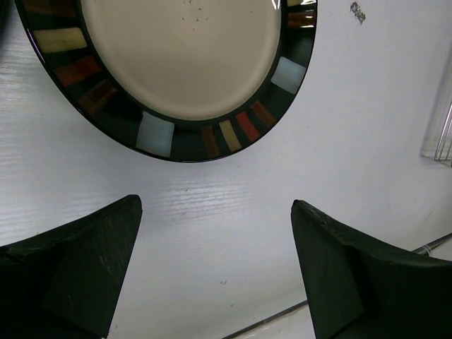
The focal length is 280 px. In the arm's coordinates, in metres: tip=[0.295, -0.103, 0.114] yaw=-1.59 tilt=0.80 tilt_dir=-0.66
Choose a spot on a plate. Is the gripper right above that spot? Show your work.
Plate: pixel (186, 80)
Spot straight below the gripper: (156, 163)
Offset right in the picture ≈ 0.026 m
Offset up in the picture ≈ 0.068 m
Picture right, in the arm's axes = (cos(yaw), sin(yaw)) = (cos(-1.59), sin(-1.59)) = (-0.019, -1.000)
Picture up, in the arm's axes = (-sin(yaw), cos(yaw)) = (1.000, -0.019)
Move = offset right × picture right + offset up × picture up = 0.026 × (-0.019, -1.000) + 0.068 × (1.000, -0.019) = (0.068, -0.027) m
Goal = tip + move = (0.295, -0.103) + (0.068, -0.027) = (0.363, -0.130) m
Length of the move = √(0.068² + (-0.027)²) = 0.073 m
Lined up (within 0.02 m)? 0.073 ≥ 0.02, so no
